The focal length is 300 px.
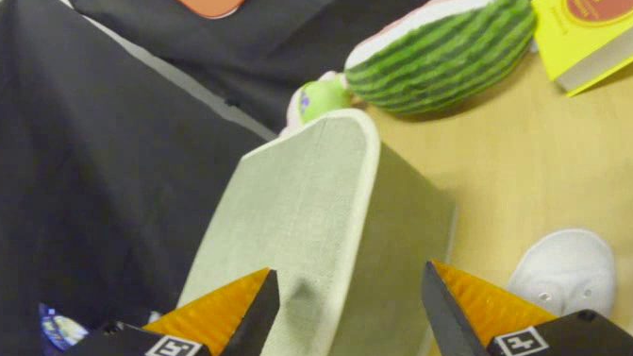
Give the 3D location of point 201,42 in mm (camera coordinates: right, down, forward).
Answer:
(-350, -440, 764)

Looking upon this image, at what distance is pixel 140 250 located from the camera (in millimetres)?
793

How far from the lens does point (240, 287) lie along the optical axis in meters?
0.129

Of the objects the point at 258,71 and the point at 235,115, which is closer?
the point at 258,71

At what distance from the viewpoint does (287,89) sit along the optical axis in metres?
0.859

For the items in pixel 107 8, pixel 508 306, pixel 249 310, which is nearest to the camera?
pixel 508 306

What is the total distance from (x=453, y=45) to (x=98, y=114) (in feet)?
3.171

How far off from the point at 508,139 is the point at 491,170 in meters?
0.048

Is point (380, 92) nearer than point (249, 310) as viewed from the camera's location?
No

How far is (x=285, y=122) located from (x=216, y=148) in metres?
0.255

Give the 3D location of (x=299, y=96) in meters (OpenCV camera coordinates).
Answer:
(-0.030, -0.157, 0.499)

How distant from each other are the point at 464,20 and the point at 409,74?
10.2 centimetres

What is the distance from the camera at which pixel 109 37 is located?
759 millimetres

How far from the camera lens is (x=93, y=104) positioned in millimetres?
740

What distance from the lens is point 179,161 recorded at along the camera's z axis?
0.888m

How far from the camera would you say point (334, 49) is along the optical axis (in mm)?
665

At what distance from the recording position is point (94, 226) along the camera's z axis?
28.40 inches

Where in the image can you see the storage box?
(335, 255)
